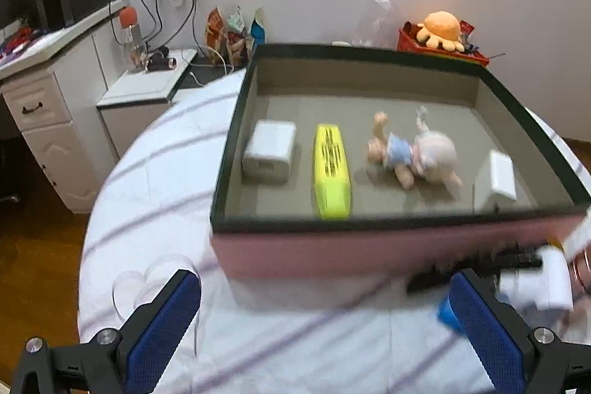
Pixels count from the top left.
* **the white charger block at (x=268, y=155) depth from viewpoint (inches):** 9
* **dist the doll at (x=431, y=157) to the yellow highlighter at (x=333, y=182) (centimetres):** 8
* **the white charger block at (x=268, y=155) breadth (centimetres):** 4
